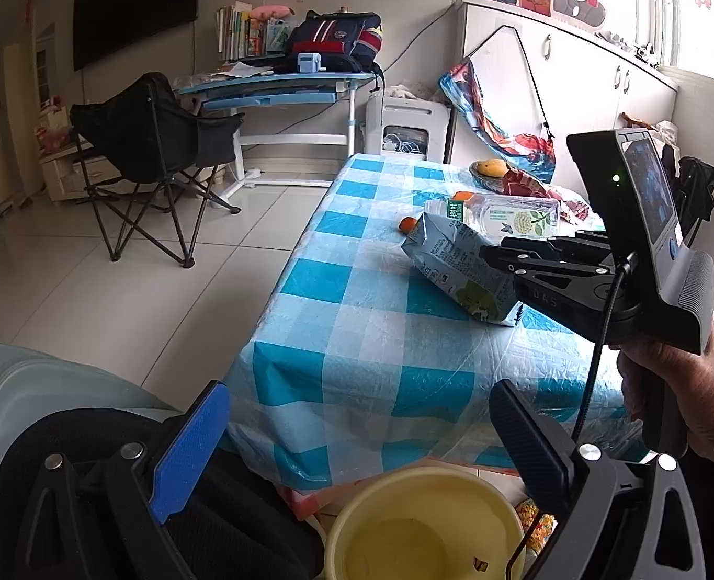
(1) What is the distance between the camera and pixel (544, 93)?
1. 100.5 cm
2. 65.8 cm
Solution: 1
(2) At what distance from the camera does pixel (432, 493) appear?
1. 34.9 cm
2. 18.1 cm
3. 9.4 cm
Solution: 1
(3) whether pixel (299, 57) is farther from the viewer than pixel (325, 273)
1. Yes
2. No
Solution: 1
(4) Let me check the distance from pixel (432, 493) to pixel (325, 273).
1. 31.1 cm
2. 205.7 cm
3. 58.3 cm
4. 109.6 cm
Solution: 1
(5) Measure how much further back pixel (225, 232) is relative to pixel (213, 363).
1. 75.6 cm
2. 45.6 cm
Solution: 2
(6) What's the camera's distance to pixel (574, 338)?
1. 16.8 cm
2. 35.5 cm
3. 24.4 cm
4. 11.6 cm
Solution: 3
